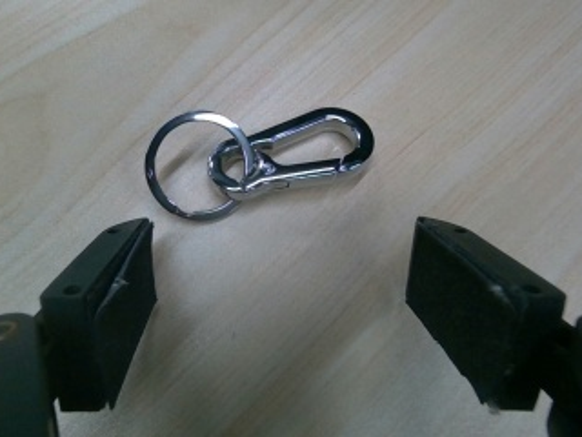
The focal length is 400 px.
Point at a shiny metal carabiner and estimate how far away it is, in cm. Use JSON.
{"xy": [273, 177], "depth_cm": 11.1}
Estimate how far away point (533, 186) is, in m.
0.122
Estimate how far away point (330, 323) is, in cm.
10.9
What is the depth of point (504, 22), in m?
0.136
